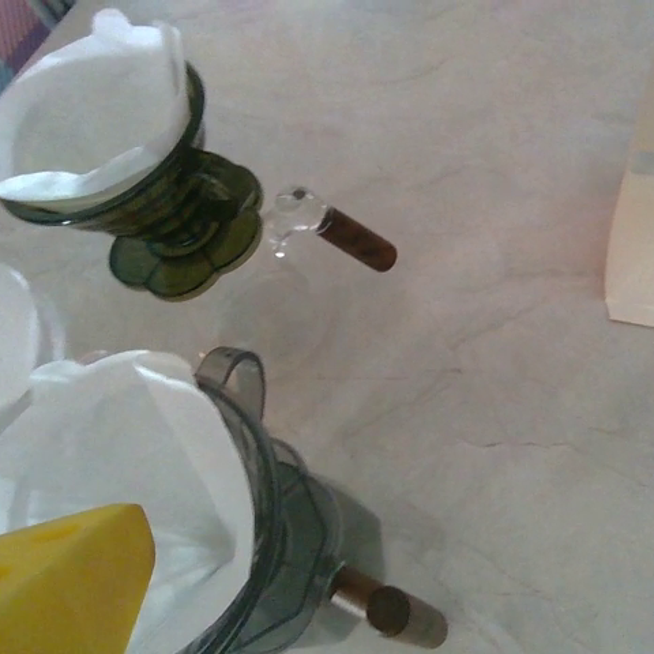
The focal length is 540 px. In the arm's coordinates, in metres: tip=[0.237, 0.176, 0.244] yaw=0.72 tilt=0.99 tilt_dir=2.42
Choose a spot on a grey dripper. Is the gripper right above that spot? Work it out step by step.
Grey dripper: pixel (270, 545)
Going straight down, the gripper lands at: (491, 599)
Gap right in the image ≈ -0.056 m
Gap up in the image ≈ 0.008 m
Image right, in the arm's axes = (cos(yaw), sin(yaw)) = (cos(0.72), sin(0.72)) = (0.752, 0.659)
Image up, in the arm's axes = (-sin(yaw), cos(yaw)) = (-0.659, 0.752)
Move = gap right × image right + gap up × image up = -0.056 × (0.752, 0.659) + 0.008 × (-0.659, 0.752) = (-0.047, -0.031) m
Goal = tip + move = (0.237, 0.176) + (-0.047, -0.031) = (0.190, 0.145) m
Length of the move = √((-0.047)² + (-0.031)²) = 0.056 m
Lined up (within 0.02 m)? 0.056 ≥ 0.02, so no
